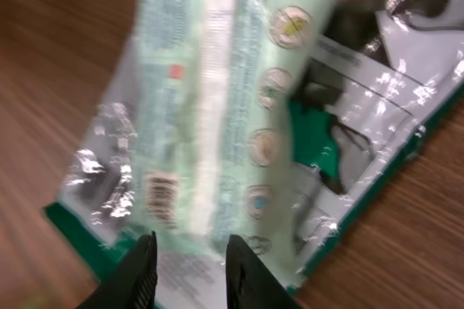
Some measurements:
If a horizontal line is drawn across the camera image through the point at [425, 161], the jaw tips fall below it.
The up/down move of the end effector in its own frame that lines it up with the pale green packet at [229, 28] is 2.3 inches up.
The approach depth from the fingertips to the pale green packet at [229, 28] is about 1.5 inches.
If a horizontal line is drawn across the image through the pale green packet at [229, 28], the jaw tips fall below it.
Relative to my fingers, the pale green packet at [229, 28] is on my right.
